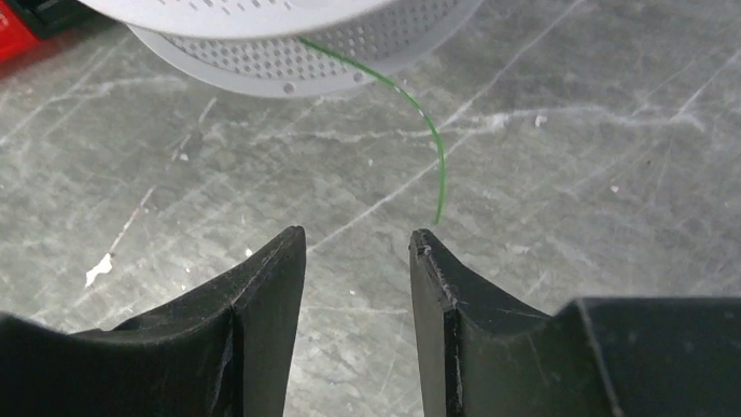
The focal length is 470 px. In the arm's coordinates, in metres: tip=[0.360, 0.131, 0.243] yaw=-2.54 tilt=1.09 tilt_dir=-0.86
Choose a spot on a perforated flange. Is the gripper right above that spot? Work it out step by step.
Perforated flange: at (257, 68)
Spot straight below the gripper: (431, 261)
Offset right in the picture ≈ -0.050 m
Offset up in the picture ≈ 0.074 m
Picture right, in the arm's axes = (cos(yaw), sin(yaw)) = (cos(-2.54), sin(-2.54)) = (-0.824, -0.566)
Picture up, in the arm's axes = (-sin(yaw), cos(yaw)) = (0.566, -0.824)
Move = offset right × picture right + offset up × picture up = -0.050 × (-0.824, -0.566) + 0.074 × (0.566, -0.824) = (0.083, -0.033) m
Target = tip + move = (0.360, 0.131) + (0.083, -0.033) = (0.443, 0.098) m
Distance to move = √(0.083² + (-0.033)²) = 0.089 m
Lined up (within 0.02 m)? 0.089 ≥ 0.02, so no
